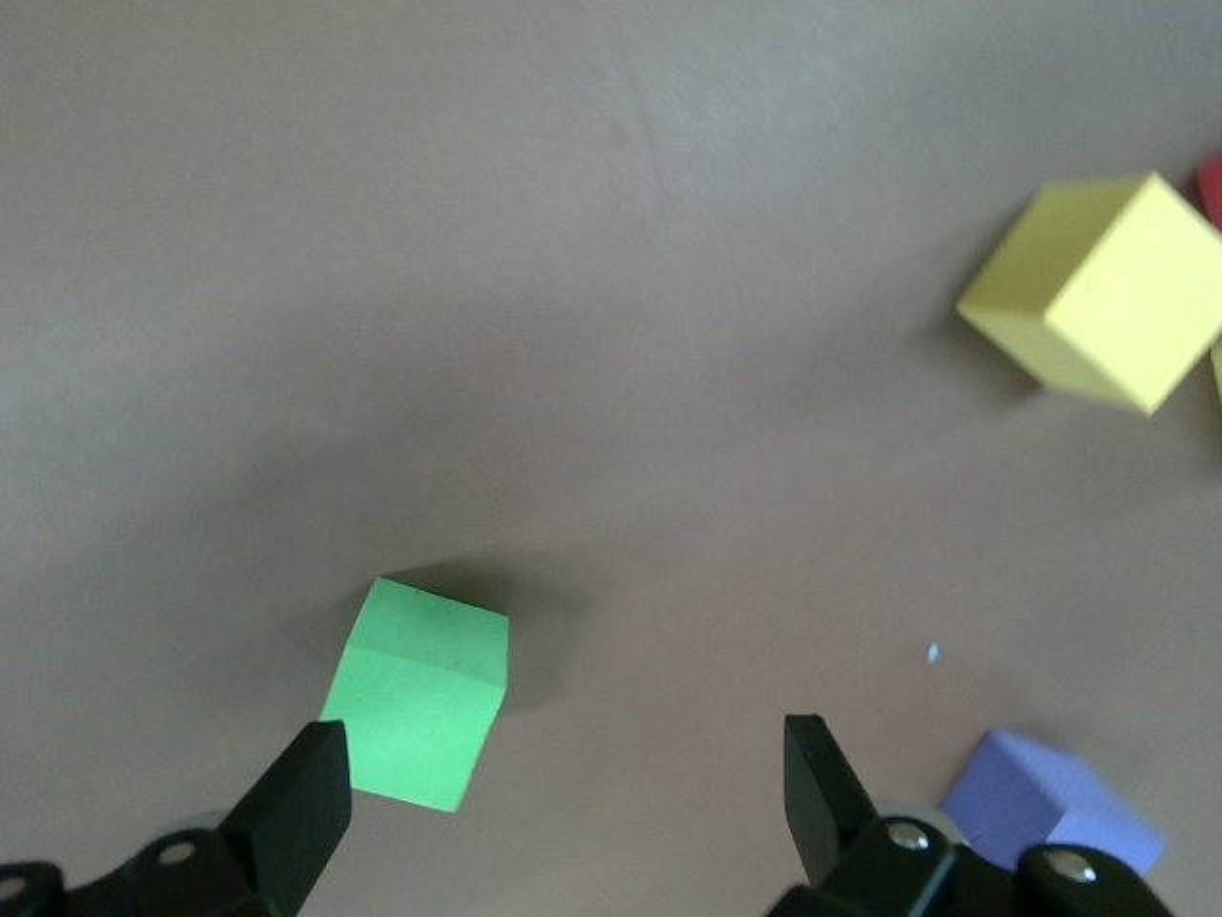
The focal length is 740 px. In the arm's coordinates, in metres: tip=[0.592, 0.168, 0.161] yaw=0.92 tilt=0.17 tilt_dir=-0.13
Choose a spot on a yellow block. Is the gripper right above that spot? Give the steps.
Yellow block: pixel (1112, 289)
Going straight down, the gripper lands at: (553, 501)
Error right in the image ≈ 0.201 m
Error up in the image ≈ 0.089 m
Image right, in the arm's axes = (cos(yaw), sin(yaw)) = (cos(0.92), sin(0.92)) = (0.606, 0.796)
Image up, in the arm's axes = (-sin(yaw), cos(yaw)) = (-0.796, 0.606)
Move = error right × image right + error up × image up = 0.201 × (0.606, 0.796) + 0.089 × (-0.796, 0.606) = (0.051, 0.214) m
New position = tip + move = (0.592, 0.168) + (0.051, 0.214) = (0.643, 0.382) m
Distance to move = √(0.051² + 0.214²) = 0.220 m
Lined up (within 0.02 m)? 0.220 ≥ 0.02, so no
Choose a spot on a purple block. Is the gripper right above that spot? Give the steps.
Purple block: pixel (1051, 803)
Going straight down, the gripper lands at: (553, 501)
Error right in the image ≈ 0.224 m
Error up in the image ≈ -0.144 m
Image right, in the arm's axes = (cos(yaw), sin(yaw)) = (cos(0.92), sin(0.92)) = (0.606, 0.796)
Image up, in the arm's axes = (-sin(yaw), cos(yaw)) = (-0.796, 0.606)
Move = error right × image right + error up × image up = 0.224 × (0.606, 0.796) + (-0.144) × (-0.796, 0.606) = (0.250, 0.091) m
New position = tip + move = (0.592, 0.168) + (0.250, 0.091) = (0.842, 0.259) m
Distance to move = √(0.250² + 0.091²) = 0.266 m
Lined up (within 0.02 m)? 0.266 ≥ 0.02, so no
